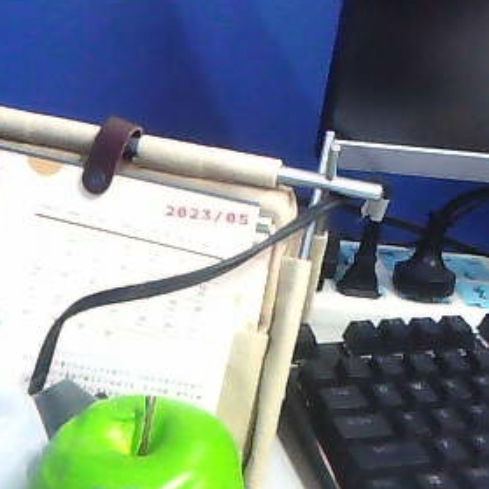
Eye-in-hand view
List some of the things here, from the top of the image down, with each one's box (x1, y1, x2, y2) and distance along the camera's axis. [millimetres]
1. black power plug: [393, 214, 456, 303]; 500 mm
2. black power plug: [337, 219, 380, 298]; 501 mm

